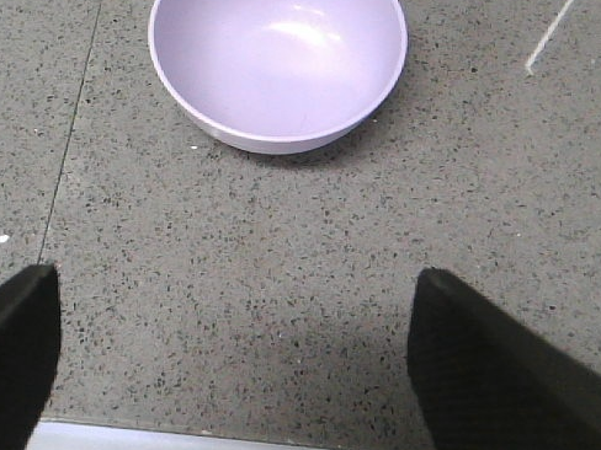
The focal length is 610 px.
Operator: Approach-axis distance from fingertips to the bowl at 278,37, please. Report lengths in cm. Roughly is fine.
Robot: Estimated 26 cm.
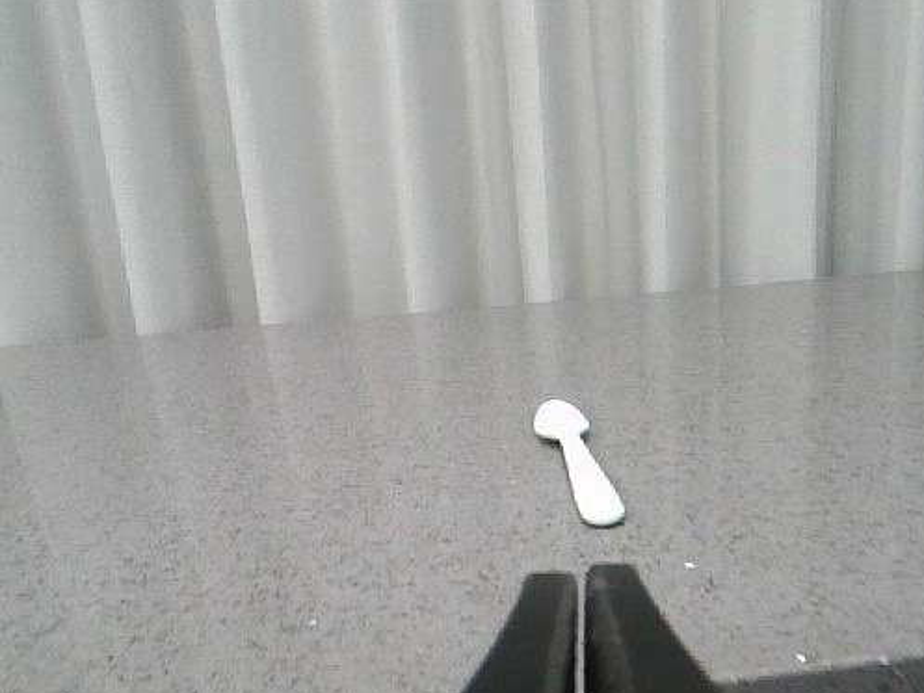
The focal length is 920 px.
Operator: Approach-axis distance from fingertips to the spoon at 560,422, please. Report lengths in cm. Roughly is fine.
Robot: Estimated 40 cm.
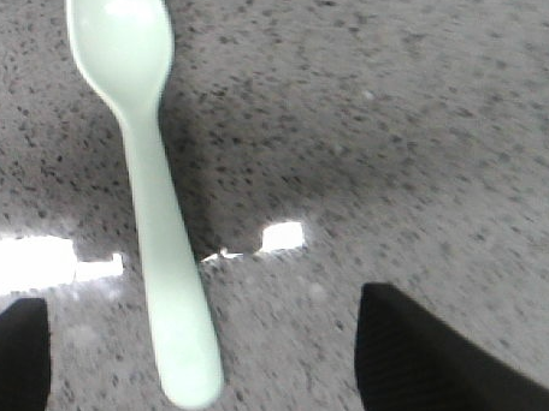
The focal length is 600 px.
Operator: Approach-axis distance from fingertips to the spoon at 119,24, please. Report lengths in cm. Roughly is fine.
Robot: Estimated 9 cm.
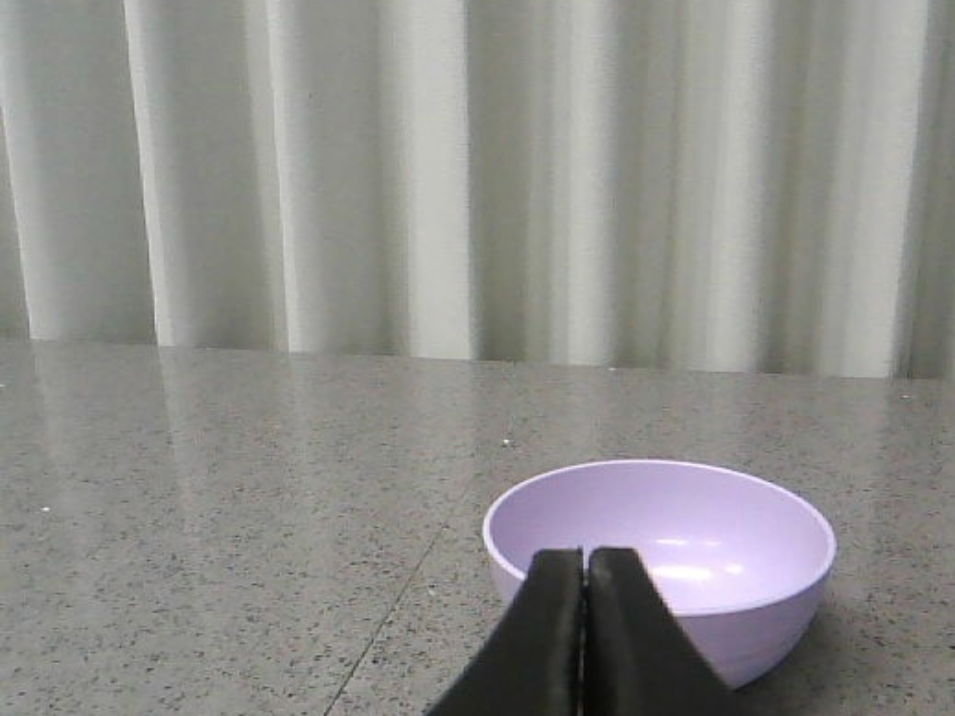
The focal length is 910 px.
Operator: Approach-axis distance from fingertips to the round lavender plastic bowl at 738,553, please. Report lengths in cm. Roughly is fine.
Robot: Estimated 23 cm.
